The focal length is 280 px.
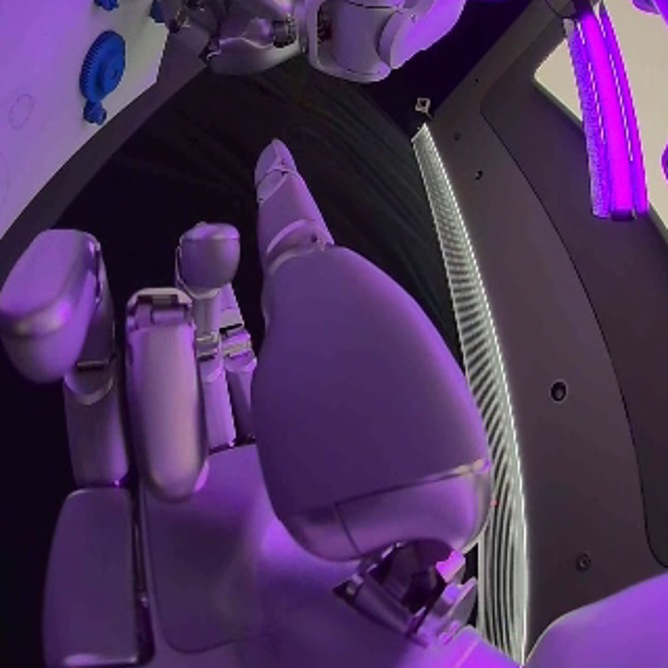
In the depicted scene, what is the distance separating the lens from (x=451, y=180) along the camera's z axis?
6.969ft

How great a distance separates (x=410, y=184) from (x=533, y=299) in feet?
3.932

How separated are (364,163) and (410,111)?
159.5 centimetres

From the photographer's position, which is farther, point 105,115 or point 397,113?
point 397,113

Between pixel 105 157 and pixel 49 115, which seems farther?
pixel 105 157

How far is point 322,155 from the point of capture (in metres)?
1.353

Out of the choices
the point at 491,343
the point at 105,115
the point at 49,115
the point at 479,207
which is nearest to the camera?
the point at 49,115

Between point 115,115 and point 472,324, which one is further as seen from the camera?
point 472,324

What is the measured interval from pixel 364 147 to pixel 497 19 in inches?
79.93

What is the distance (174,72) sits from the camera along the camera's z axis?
34.0 centimetres

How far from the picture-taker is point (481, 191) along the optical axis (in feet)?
6.084

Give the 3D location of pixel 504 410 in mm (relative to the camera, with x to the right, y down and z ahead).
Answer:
(851, 323, 1291)

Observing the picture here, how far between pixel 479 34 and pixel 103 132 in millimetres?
3264

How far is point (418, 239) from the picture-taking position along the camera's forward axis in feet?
5.897

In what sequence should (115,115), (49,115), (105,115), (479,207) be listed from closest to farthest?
(49,115) → (105,115) → (115,115) → (479,207)

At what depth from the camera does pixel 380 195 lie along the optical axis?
1.649 metres

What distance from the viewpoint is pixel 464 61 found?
2163 millimetres

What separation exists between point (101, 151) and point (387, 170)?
194.1 centimetres

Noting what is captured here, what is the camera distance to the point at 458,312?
1743mm

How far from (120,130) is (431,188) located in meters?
2.468

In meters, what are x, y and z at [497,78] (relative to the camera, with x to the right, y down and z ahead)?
(1.588, -1.737, 1.913)

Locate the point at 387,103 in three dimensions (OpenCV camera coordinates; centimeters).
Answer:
(65.8, -196.8, 263.0)

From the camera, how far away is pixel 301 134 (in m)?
1.291
